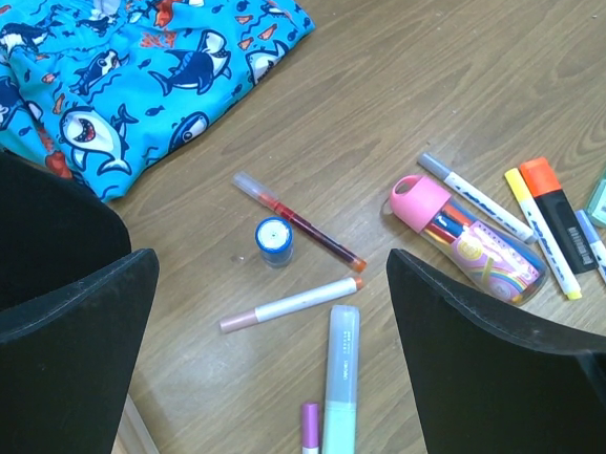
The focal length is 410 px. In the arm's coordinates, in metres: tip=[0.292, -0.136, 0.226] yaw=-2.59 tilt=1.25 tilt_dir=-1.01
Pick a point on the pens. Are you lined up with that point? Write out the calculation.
Pens: pixel (291, 303)
Spot straight below the gripper: (285, 322)
Error right in the picture ≈ 0.005 m
Error up in the picture ≈ 0.013 m
Picture right, in the arm's axes = (cos(yaw), sin(yaw)) = (cos(-2.59), sin(-2.59)) = (-0.852, -0.524)
Picture up, in the arm's axes = (-sin(yaw), cos(yaw)) = (0.524, -0.852)
Move = error right × picture right + error up × picture up = 0.005 × (-0.852, -0.524) + 0.013 × (0.524, -0.852) = (0.003, -0.014) m
New position = tip + move = (0.292, -0.136) + (0.003, -0.014) = (0.295, -0.150) m
Distance to move = √(0.003² + (-0.014)²) = 0.014 m
Lined up (within 0.02 m)? 0.014 < 0.02, so yes
